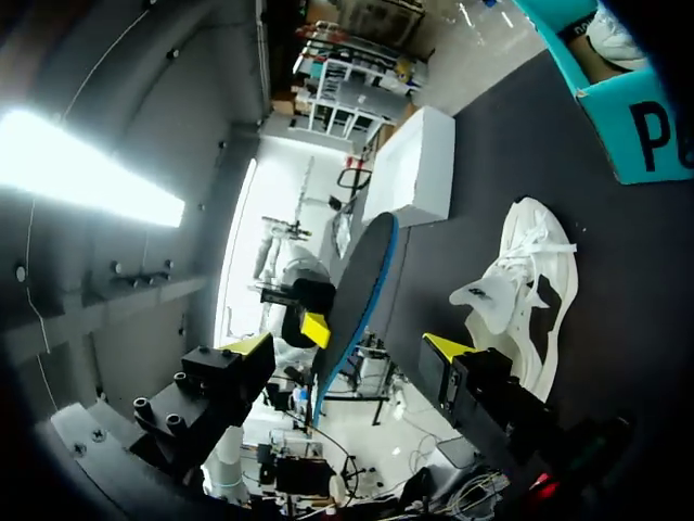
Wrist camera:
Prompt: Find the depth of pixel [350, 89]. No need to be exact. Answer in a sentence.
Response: The camera sees pixel [350, 89] at a depth of 9 ft.

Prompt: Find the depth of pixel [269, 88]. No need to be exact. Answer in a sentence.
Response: The camera sees pixel [269, 88] at a depth of 12 ft.

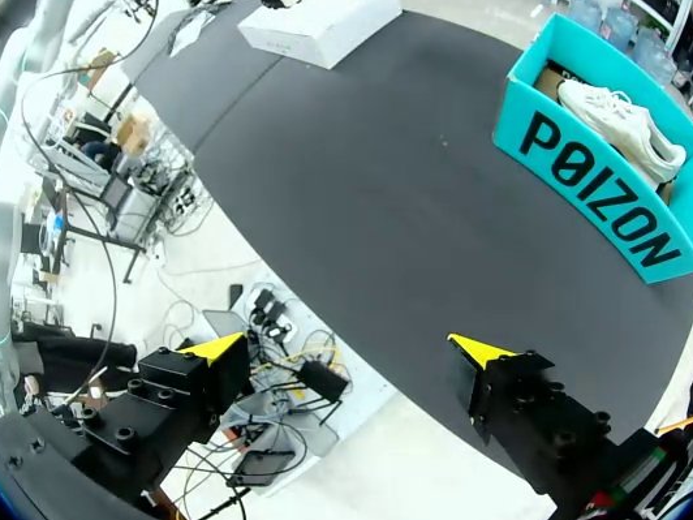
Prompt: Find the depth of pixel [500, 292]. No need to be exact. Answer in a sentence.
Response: The camera sees pixel [500, 292] at a depth of 1 ft.

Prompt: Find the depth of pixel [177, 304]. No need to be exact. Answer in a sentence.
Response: The camera sees pixel [177, 304] at a depth of 5 ft.

